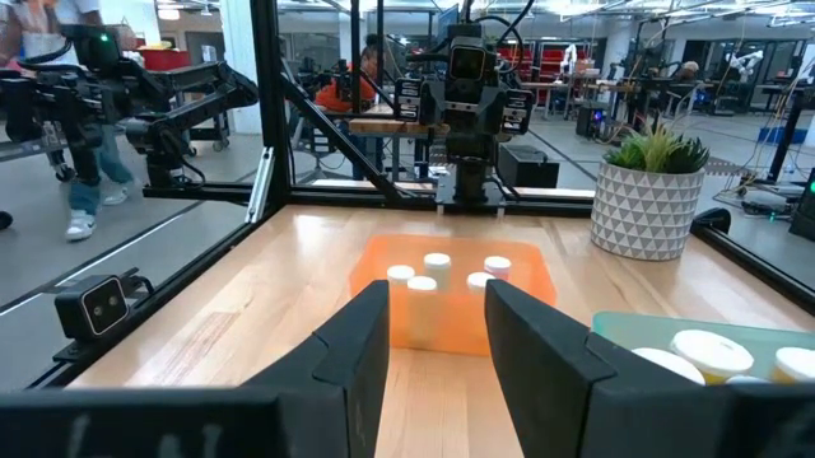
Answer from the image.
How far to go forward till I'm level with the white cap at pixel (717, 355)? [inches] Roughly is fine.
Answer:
5
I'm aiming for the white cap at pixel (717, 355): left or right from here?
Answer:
right
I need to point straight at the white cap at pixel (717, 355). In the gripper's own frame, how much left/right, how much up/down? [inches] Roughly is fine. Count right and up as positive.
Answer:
(8, -5)
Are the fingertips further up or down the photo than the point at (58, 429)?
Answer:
up
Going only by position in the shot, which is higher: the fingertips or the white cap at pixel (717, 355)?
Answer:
the fingertips
